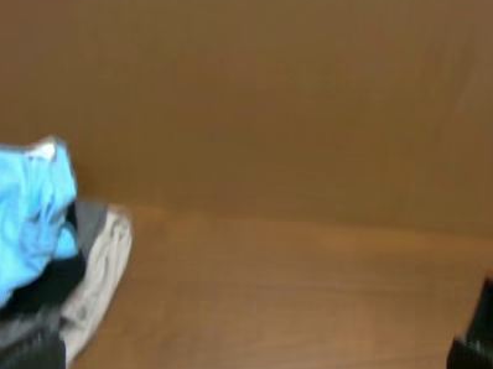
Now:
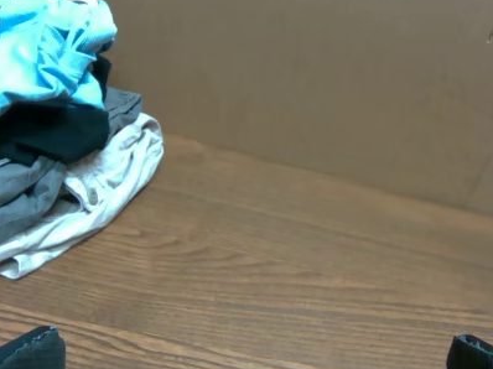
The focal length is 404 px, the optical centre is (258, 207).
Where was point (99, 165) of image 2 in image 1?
[83, 284]
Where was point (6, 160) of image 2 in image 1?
[17, 322]
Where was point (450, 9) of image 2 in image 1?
[356, 90]
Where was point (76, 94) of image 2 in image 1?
[57, 251]
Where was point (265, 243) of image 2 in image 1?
[219, 314]
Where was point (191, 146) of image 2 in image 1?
[154, 216]
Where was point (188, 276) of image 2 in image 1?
[163, 364]
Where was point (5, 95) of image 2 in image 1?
[8, 288]
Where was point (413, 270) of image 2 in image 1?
[336, 313]
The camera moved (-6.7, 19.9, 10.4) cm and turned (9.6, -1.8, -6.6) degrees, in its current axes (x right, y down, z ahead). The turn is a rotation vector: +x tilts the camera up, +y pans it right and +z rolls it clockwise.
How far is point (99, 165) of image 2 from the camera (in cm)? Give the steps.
In image 1: (83, 284)
Lens distortion: small
With the camera's turn undone = (83, 284) rotated by (-9.6, 1.8, 6.6) degrees = (79, 334)
Disparity in y = 334 - 165 = 169 px
Pixels from centre = 334 - 207 = 127 px
Depth = (focal length * move down - pixels from centre * move ahead) / disparity = (404 * 19.9 - 127 * 10.4) / 169 = (8039.6 - 1320.8) / 169 = 6718.8 / 169 = 39.8 cm
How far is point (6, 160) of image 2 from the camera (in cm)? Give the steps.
In image 1: (17, 322)
Lens distortion: small
With the camera's turn undone = (17, 322) rotated by (-9.6, 1.8, 6.6) degrees = (5, 367)
Disparity in y = 367 - 160 = 207 px
Pixels from centre = 367 - 207 = 160 px
Depth = (focal length * move down - pixels from centre * move ahead) / disparity = (404 * 19.9 - 160 * 10.4) / 207 = (8039.6 - 1664) / 207 = 6375.6 / 207 = 30.8 cm
